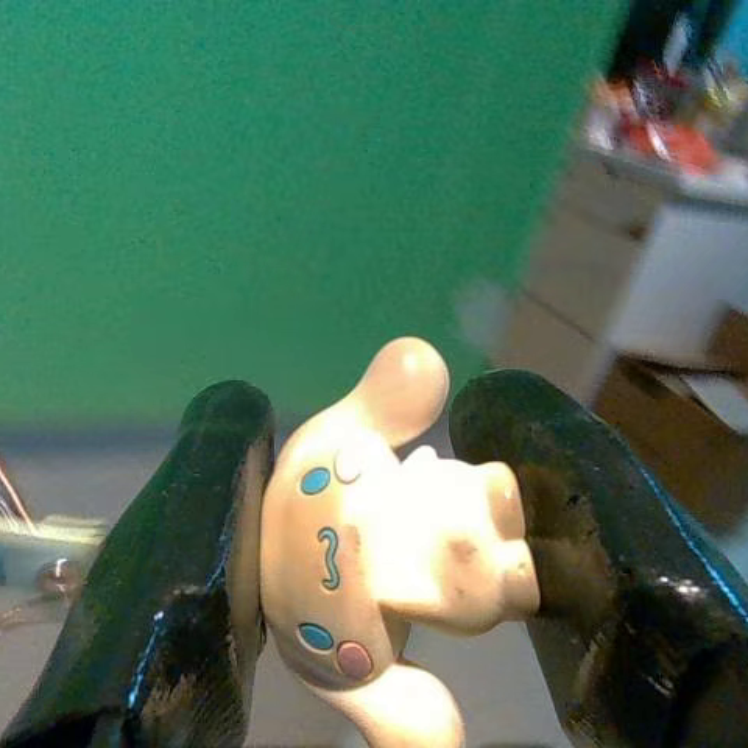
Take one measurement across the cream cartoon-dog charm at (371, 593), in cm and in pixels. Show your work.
Physical size ≈ 3.6 cm
Edge pixels: (291, 670), (506, 467)
Size in pixels = √((506 − 291)² + (670 − 467)²) = 296 px
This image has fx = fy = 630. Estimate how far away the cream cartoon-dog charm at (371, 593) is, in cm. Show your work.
Depth = focal length × physical size ÷ size in pixels = 630 × 3.6 ÷ 296 = 7.7 cm
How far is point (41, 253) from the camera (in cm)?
31.5
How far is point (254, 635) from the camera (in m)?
0.072
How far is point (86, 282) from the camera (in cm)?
32.9
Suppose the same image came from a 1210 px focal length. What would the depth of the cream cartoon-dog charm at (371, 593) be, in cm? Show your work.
Depth = focal length × physical size ÷ size in pixels = 1210 × 3.6 ÷ 296 = 14.7 cm
